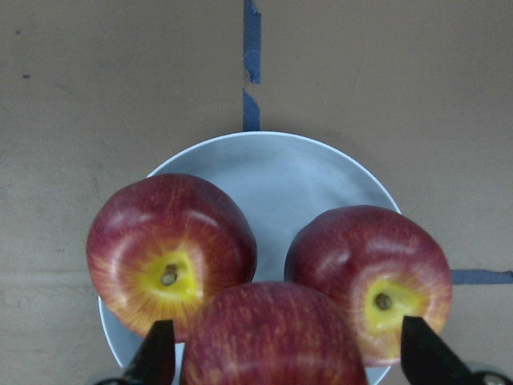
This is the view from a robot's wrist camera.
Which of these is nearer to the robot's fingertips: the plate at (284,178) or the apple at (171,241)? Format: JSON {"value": "apple"}
